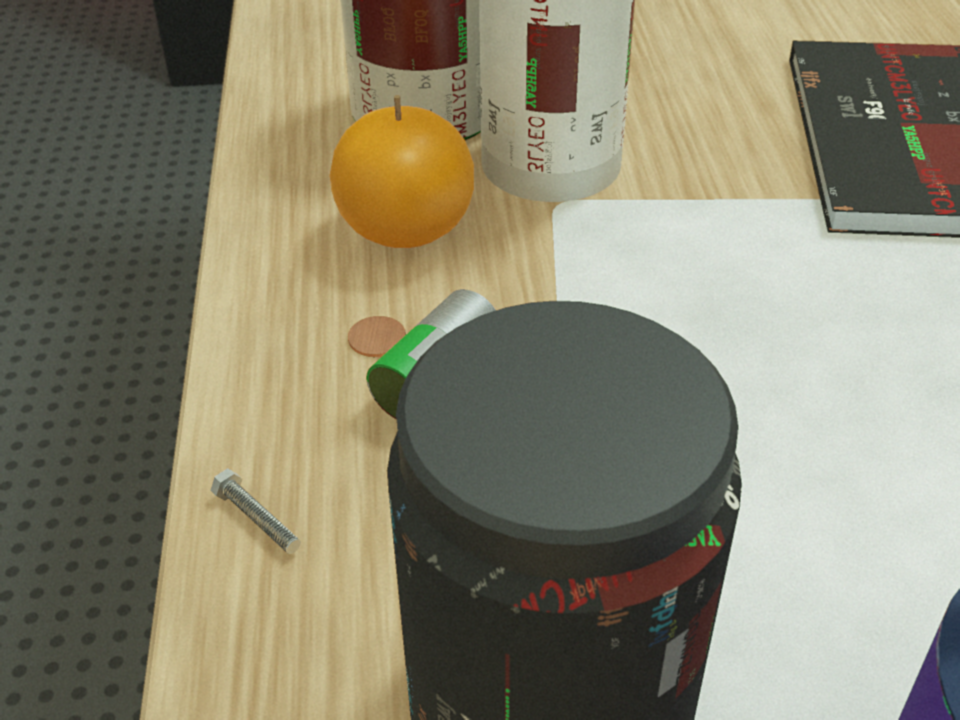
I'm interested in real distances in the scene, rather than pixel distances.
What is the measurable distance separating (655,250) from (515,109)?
3.30 inches

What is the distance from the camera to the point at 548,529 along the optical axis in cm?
22.6

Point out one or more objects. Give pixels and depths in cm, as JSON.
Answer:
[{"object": "bolt", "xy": [253, 509], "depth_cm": 37.8}, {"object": "jar", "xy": [561, 516], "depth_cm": 22.9}]

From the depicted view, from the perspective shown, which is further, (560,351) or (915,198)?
(915,198)

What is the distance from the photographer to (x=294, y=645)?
1.143 feet

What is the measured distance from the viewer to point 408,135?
18.03 inches

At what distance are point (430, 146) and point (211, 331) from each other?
112 mm

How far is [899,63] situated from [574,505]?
435 millimetres

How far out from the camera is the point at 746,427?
1.353ft

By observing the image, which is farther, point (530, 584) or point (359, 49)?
point (359, 49)

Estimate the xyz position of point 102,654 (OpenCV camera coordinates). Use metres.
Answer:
(-0.468, 0.365, 1.442)

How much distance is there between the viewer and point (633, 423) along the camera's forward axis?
24.7cm

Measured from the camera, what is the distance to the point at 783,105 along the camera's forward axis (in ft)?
1.887

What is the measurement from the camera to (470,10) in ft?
1.664

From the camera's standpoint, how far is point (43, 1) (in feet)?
9.140

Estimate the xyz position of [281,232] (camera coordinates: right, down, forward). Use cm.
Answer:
(-8.6, -5.5, 50.2)

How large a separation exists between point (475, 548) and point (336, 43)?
0.451 meters

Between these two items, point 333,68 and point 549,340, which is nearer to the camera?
point 549,340
